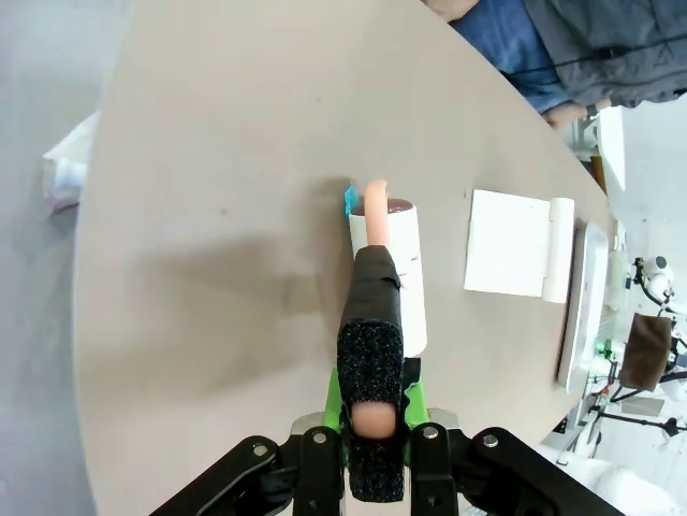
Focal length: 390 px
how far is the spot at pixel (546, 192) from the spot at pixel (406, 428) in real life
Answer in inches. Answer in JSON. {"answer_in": 21.4}
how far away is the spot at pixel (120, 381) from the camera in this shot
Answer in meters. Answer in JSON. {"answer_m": 0.172}
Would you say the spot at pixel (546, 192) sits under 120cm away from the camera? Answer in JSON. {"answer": true}
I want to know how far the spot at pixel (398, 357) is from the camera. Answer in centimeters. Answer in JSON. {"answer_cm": 11.6}
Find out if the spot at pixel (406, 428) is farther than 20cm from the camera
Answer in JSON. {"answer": false}
